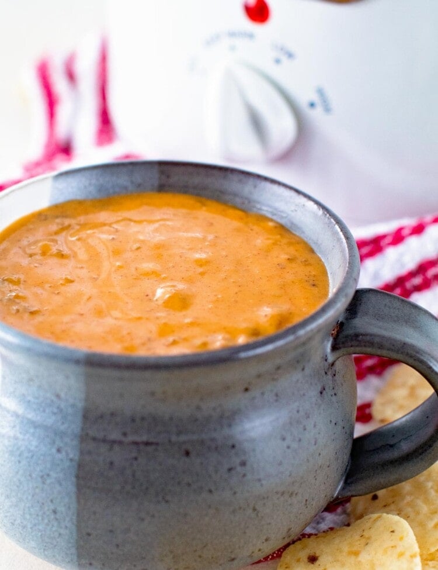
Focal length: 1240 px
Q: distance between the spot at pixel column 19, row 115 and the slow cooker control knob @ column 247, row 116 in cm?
20 cm
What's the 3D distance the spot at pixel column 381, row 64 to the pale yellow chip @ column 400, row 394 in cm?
13 cm
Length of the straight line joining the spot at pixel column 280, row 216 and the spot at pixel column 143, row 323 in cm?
8 cm
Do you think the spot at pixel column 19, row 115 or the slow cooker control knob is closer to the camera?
The slow cooker control knob
